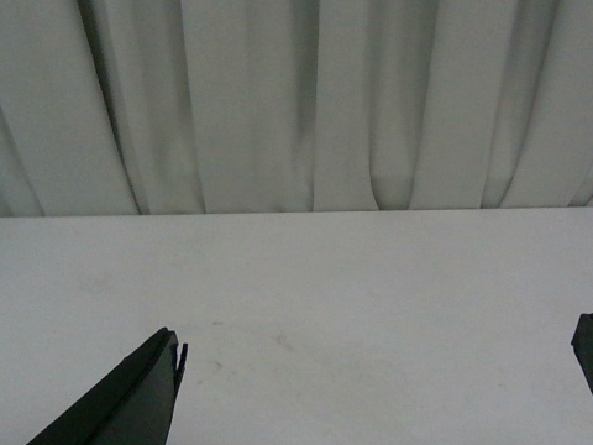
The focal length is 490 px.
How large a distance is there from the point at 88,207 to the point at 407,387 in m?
0.46

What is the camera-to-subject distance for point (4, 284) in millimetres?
555

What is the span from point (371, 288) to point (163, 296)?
0.22m

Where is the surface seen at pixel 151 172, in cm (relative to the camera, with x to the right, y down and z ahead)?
(-17.5, -6.1, 60.4)

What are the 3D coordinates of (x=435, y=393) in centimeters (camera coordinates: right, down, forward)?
(11.5, 14.1, 40.0)

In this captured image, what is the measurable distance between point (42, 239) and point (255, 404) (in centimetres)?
39.5

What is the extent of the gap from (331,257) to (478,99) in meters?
0.24

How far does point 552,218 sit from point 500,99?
0.20 meters

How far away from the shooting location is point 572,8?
473 mm

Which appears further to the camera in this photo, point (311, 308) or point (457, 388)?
point (311, 308)

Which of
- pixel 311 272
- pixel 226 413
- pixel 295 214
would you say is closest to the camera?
pixel 226 413

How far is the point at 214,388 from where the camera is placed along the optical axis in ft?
1.36

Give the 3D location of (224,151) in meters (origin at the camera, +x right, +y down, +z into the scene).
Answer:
(-0.084, -0.083, 0.577)

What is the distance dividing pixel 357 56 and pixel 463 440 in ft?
1.18

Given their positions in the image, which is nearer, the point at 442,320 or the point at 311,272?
the point at 442,320

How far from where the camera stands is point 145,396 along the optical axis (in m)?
0.09

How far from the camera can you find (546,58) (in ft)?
1.68

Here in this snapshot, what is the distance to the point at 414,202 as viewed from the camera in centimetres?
61.9

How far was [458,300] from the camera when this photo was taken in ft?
1.64

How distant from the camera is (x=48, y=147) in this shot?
1.929 feet

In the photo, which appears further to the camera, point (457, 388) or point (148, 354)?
point (457, 388)

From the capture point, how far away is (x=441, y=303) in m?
0.50

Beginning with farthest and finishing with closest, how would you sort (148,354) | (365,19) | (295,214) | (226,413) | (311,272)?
1. (295,214)
2. (311,272)
3. (365,19)
4. (226,413)
5. (148,354)
